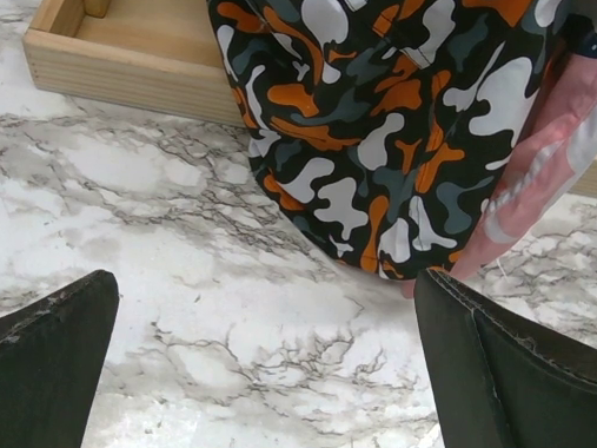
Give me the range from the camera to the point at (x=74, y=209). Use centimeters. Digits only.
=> 38.8
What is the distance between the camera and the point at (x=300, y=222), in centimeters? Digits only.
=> 42.2
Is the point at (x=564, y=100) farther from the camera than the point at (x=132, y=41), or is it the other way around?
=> point at (x=132, y=41)
